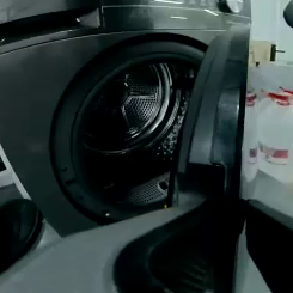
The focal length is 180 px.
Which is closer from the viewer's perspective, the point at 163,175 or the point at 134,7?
the point at 134,7

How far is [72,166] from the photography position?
354 mm

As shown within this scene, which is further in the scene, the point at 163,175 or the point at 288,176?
the point at 288,176

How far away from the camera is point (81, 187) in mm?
382

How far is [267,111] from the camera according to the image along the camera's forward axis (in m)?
0.744

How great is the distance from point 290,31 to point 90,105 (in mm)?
2791

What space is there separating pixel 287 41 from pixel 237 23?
2.407 meters

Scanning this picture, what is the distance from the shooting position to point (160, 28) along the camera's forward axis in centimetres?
28.2

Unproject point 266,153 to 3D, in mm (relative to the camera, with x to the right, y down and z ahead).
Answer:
(603, 58, 796)

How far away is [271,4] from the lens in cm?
109.7

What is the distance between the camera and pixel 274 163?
78.0cm

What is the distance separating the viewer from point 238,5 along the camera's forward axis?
0.973ft

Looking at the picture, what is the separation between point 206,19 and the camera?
300mm

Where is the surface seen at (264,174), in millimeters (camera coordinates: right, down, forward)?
(617, 175, 836)

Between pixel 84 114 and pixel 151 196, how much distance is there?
0.902 ft

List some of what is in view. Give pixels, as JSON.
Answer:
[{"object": "open drum", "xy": [118, 117]}, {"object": "door", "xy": [218, 110]}]

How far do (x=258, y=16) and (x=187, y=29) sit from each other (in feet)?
4.988

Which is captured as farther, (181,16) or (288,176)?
(288,176)
